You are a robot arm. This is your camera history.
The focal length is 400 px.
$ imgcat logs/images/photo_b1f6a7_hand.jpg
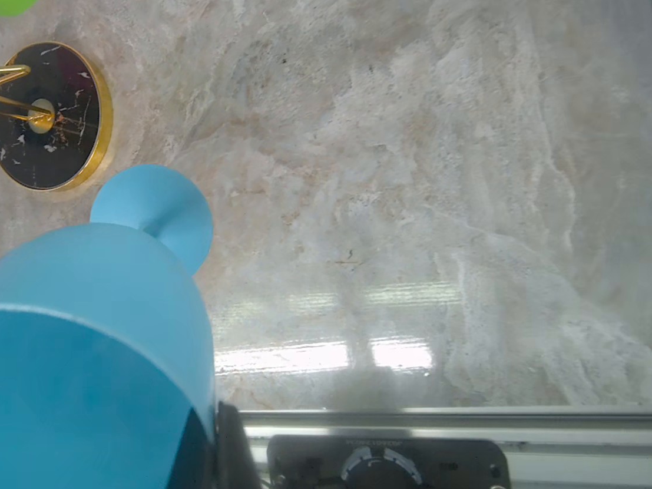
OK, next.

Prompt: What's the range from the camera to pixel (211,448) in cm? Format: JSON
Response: {"result_cm": 7.9}

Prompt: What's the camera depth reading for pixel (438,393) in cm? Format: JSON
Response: {"result_cm": 39.8}

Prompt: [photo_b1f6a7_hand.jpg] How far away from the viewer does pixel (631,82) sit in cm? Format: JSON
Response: {"result_cm": 37.2}

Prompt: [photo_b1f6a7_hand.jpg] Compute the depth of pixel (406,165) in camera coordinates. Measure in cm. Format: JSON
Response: {"result_cm": 38.0}

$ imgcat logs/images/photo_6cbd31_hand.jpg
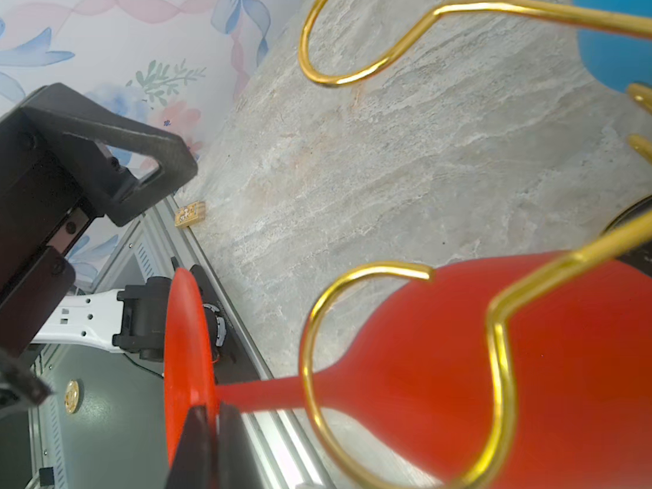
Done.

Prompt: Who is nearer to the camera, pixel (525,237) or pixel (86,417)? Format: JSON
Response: {"result": "pixel (525,237)"}

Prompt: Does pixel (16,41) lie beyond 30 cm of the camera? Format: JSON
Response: {"result": true}

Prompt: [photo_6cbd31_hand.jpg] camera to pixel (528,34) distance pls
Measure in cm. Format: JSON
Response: {"result_cm": 42.1}

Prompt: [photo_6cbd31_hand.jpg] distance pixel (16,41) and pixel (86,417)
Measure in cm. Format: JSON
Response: {"result_cm": 59.9}

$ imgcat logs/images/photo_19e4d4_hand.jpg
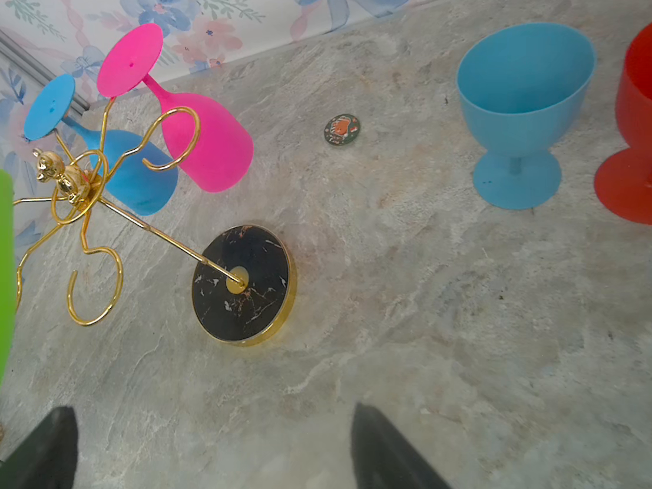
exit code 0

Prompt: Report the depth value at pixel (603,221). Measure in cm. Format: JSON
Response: {"result_cm": 45.8}

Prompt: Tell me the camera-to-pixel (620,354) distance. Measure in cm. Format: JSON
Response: {"result_cm": 42.3}

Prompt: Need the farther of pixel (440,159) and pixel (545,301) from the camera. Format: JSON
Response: {"result": "pixel (440,159)"}

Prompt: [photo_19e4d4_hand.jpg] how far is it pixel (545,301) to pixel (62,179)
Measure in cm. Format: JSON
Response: {"result_cm": 45.2}

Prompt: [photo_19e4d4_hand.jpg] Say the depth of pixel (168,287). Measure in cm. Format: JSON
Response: {"result_cm": 59.0}

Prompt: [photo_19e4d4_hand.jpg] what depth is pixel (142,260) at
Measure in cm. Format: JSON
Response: {"result_cm": 62.5}

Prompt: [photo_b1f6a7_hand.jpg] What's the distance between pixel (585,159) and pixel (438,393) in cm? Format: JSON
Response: {"result_cm": 21.5}

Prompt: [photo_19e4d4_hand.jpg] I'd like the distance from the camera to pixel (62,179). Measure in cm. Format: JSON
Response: {"result_cm": 27.3}

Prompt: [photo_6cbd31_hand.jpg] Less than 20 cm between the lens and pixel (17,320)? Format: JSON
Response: {"result": true}

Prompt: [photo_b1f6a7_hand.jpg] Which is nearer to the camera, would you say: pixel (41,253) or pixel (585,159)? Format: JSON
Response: {"result": "pixel (41,253)"}

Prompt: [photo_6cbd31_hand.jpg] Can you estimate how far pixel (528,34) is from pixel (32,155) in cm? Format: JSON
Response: {"result_cm": 44.3}

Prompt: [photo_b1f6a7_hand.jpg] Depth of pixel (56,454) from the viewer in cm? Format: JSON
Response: {"result_cm": 10.9}

